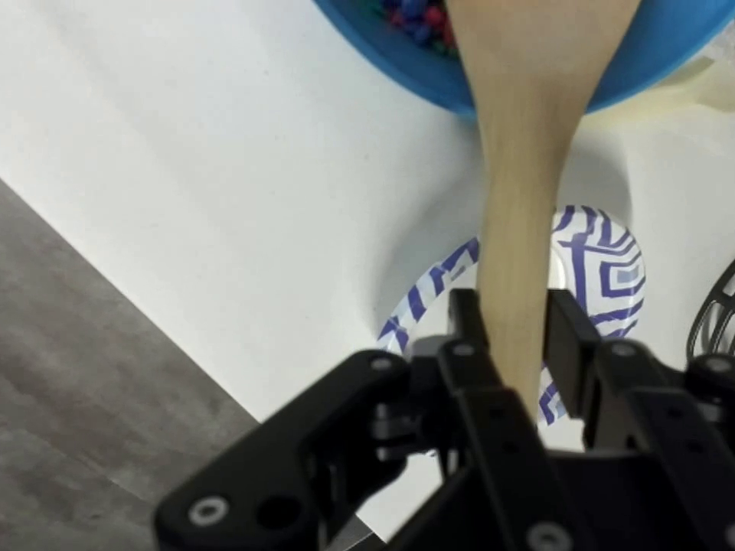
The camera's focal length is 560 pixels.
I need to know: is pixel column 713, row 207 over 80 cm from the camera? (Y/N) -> N
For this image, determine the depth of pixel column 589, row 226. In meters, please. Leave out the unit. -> 0.239
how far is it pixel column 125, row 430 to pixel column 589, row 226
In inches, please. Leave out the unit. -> 53.9
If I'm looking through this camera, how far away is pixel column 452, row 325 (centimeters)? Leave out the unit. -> 14.5
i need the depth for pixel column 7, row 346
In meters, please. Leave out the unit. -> 1.163
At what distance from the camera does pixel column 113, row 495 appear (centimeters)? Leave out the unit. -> 147.1
